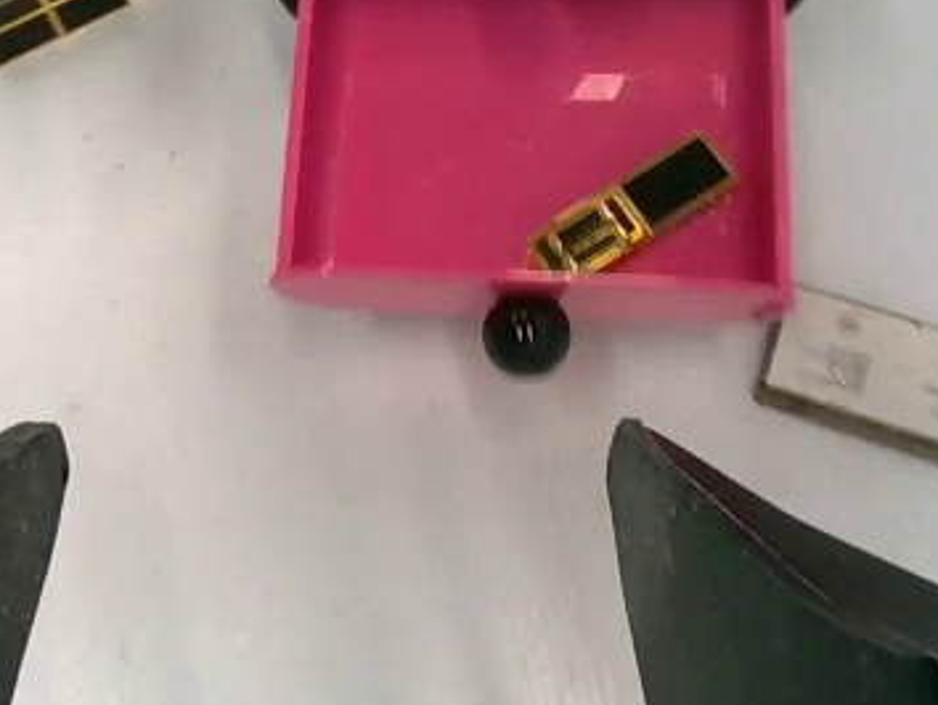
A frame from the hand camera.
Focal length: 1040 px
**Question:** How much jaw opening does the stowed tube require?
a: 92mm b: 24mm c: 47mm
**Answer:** b

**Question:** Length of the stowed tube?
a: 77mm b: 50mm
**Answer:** a

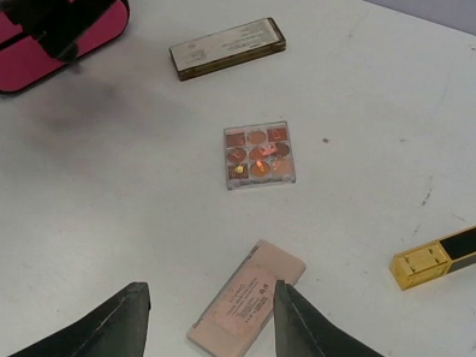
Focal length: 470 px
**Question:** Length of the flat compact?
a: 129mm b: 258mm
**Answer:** a

